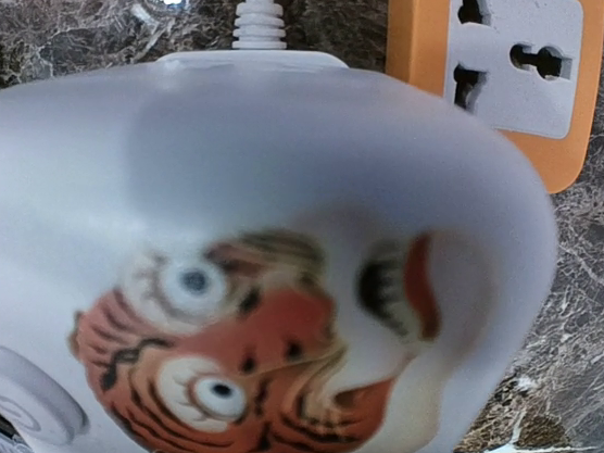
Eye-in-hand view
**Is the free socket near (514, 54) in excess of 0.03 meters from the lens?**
yes

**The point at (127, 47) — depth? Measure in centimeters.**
Depth: 9.6 centimeters.

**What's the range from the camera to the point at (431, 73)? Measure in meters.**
The camera is 0.069 meters from the point at (431, 73).

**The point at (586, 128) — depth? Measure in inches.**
Maybe 2.8 inches.

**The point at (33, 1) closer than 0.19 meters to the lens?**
yes

